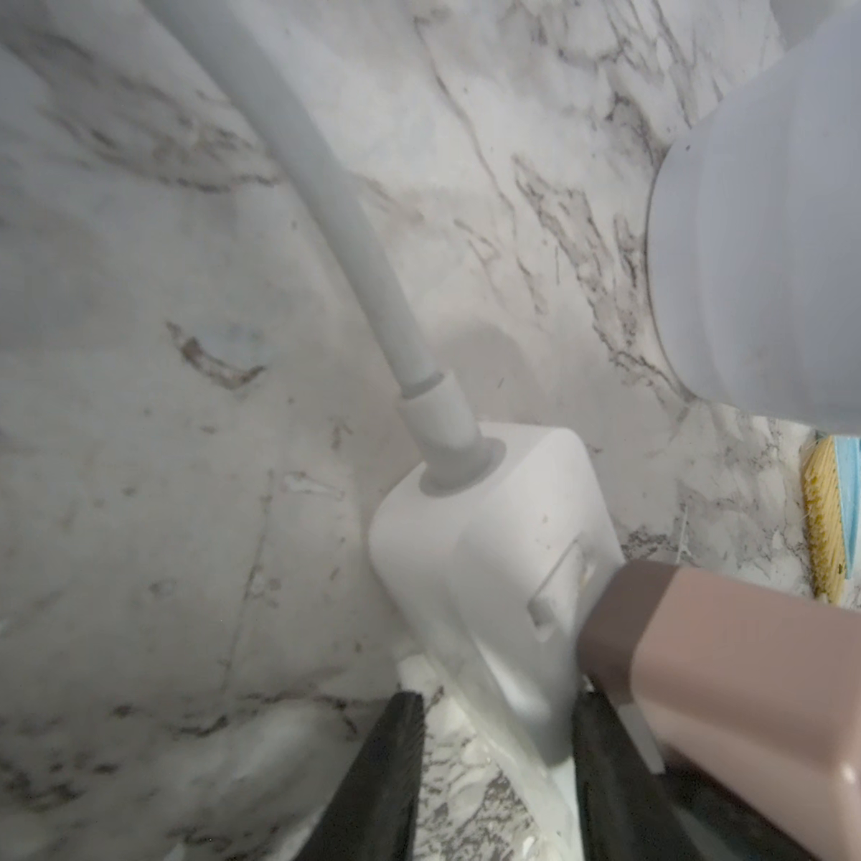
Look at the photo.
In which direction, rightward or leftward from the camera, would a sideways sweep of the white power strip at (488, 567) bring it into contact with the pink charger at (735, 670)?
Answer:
rightward
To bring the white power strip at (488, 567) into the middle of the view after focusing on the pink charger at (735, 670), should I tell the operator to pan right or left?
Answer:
left
